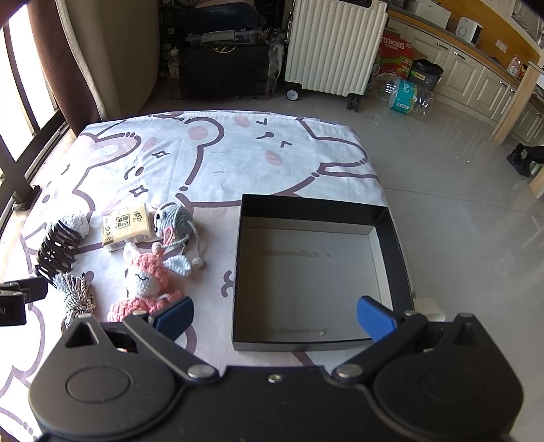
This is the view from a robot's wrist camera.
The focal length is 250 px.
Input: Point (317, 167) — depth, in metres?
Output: about 0.455 metres
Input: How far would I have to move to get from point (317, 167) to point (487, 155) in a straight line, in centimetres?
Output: about 131.6 centimetres
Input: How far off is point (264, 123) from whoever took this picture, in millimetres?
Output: about 512 millimetres
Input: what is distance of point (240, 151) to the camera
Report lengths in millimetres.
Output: about 459 millimetres
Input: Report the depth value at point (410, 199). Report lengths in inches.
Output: about 27.4 inches
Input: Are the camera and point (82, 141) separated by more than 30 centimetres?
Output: yep
